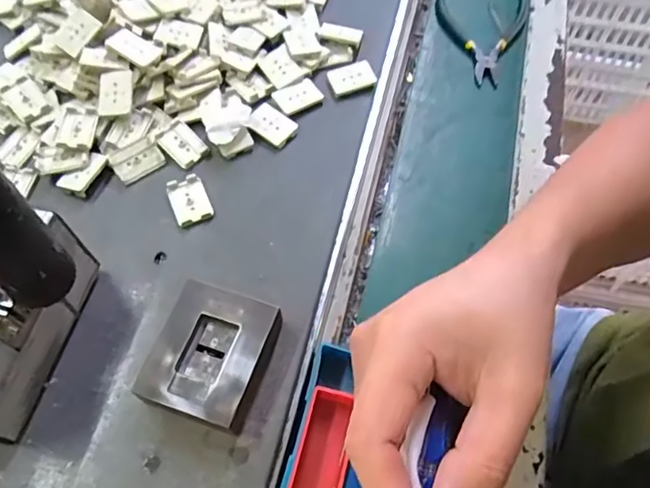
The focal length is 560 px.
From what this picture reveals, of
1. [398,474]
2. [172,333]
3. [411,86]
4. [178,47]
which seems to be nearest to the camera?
[398,474]

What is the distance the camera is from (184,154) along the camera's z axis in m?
0.444

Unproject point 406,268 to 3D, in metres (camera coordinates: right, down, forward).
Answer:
(0.064, 0.020, 0.443)

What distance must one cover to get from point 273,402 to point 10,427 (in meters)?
0.154

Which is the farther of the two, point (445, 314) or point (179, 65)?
point (179, 65)

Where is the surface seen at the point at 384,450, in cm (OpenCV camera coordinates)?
(2.0, 6.9, 18.7)

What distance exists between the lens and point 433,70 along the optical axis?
0.531 meters

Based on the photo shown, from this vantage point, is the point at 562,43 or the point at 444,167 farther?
the point at 562,43

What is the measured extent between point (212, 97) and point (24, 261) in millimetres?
258

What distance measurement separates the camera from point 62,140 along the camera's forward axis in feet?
1.431

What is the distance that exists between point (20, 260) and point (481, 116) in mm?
402

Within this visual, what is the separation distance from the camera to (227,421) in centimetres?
32.8

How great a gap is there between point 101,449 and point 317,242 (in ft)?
0.644

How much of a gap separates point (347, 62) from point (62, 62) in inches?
9.52

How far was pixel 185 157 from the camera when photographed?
444mm

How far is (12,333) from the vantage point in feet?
1.028

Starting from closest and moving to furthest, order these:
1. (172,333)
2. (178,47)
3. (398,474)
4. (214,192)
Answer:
(398,474), (172,333), (214,192), (178,47)

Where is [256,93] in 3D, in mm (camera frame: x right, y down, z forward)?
(-58, -126, 471)

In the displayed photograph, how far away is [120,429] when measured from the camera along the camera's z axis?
35.0cm

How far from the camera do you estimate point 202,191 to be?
428mm

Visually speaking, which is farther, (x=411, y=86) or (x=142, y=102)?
(x=411, y=86)

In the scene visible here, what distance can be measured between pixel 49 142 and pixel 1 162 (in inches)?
1.67

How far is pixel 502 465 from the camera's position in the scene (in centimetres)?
18.8
